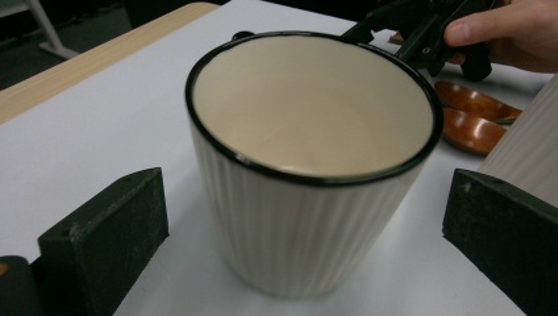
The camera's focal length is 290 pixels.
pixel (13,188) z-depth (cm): 18.0
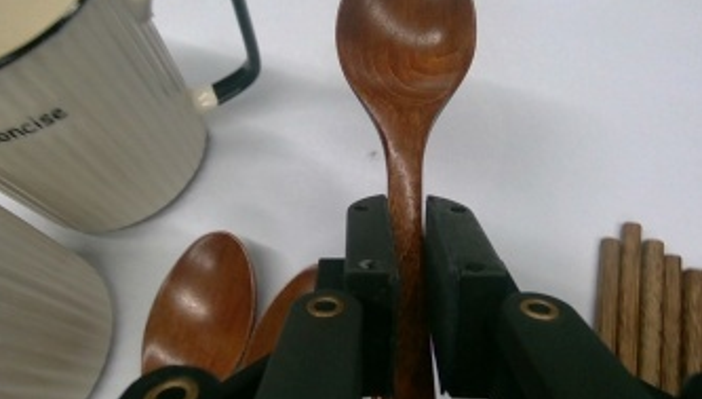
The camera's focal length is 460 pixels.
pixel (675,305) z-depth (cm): 16.6
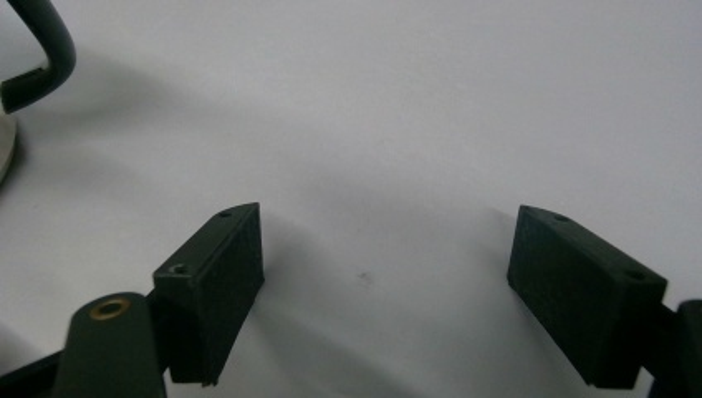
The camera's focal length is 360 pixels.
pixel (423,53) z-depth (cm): 14.9
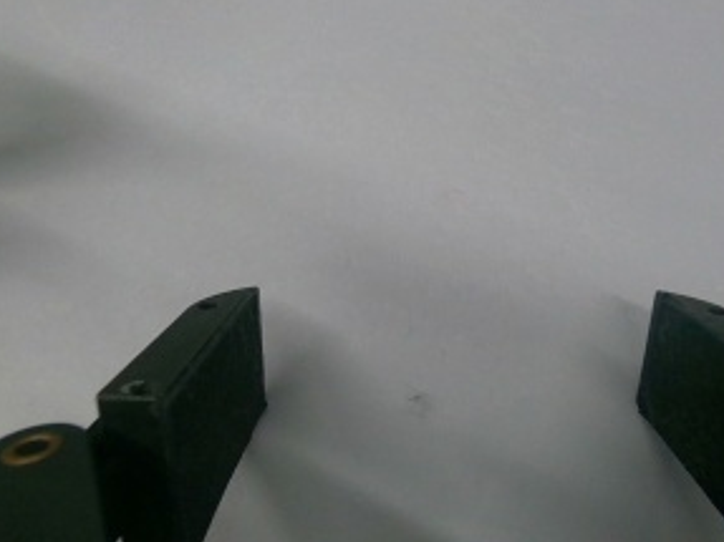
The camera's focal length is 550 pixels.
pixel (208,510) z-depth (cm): 6.9
